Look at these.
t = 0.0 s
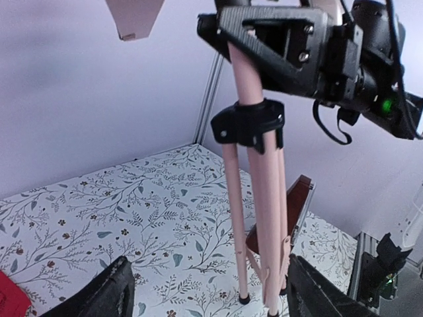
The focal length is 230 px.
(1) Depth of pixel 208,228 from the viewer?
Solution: 51.3 centimetres from the camera.
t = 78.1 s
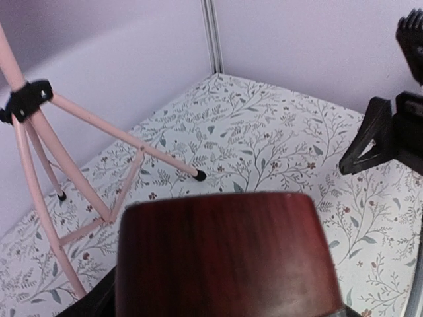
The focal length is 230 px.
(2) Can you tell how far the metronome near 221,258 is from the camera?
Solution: The metronome near 221,258 sits about 4.7 centimetres away.
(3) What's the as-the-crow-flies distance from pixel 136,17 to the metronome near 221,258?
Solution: Just about 60.9 centimetres.
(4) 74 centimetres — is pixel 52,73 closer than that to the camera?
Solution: Yes
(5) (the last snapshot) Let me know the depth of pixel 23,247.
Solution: Its depth is about 34.8 centimetres.
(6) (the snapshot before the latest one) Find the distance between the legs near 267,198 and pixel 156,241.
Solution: The distance is about 34.8 centimetres.
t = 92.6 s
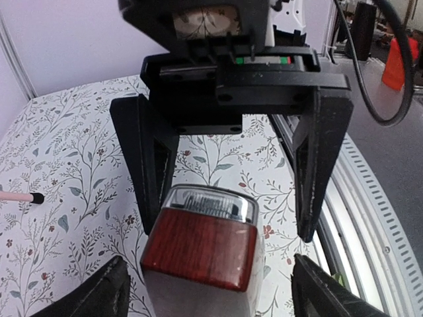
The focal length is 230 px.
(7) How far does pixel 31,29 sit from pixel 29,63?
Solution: 11.8 centimetres
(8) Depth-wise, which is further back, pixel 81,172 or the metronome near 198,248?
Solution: It would be pixel 81,172.
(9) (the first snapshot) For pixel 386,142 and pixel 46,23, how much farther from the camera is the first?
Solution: Something like 21.9 centimetres.
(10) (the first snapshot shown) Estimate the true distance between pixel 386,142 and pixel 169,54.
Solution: Looks like 70.9 centimetres.
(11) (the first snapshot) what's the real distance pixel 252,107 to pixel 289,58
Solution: Estimated: 4.4 centimetres.
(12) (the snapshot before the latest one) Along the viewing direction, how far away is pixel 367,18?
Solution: Estimated at 38.9 centimetres.
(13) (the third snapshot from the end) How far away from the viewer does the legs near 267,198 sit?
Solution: Looks like 16.4 centimetres.
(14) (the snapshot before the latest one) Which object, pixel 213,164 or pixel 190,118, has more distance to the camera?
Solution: Pixel 190,118, it's more distant.
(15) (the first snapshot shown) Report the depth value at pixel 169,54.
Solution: Somewhere near 62.1 centimetres.
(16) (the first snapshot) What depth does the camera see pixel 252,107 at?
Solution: Somewhere near 14.5 centimetres.
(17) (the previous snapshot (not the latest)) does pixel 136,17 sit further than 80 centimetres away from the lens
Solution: No
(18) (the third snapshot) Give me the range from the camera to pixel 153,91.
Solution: Looks like 13.5 centimetres.
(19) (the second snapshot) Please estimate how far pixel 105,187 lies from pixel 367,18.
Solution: I'd say 74.3 centimetres.
